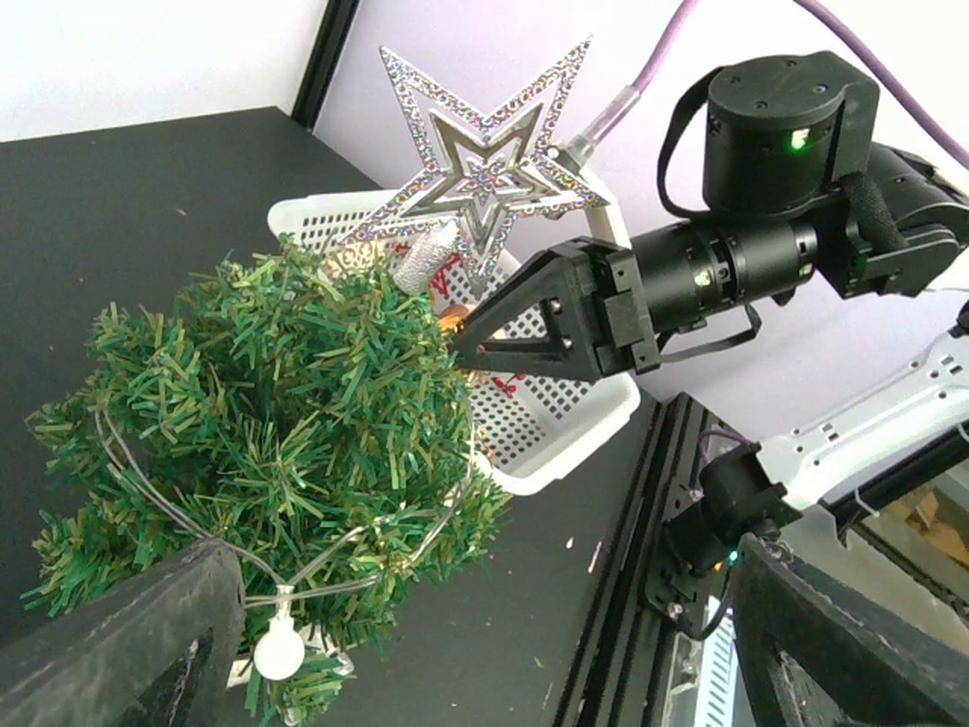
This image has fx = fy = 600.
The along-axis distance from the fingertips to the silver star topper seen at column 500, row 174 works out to 12.2 cm.
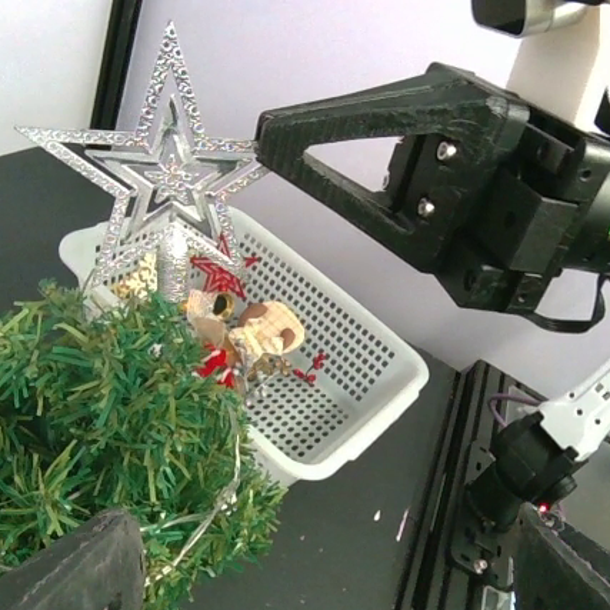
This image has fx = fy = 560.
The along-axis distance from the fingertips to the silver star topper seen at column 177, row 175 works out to 12.6 cm.
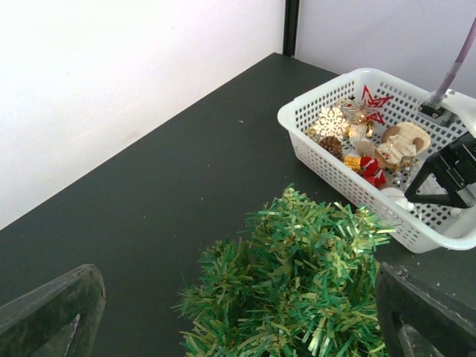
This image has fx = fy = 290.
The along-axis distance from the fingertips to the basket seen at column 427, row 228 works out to 22.6 cm.
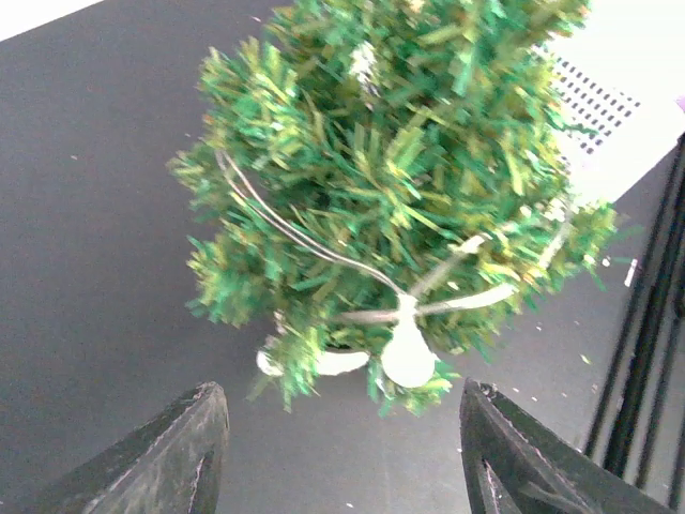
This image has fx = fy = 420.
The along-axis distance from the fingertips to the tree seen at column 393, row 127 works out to 7.7 cm.
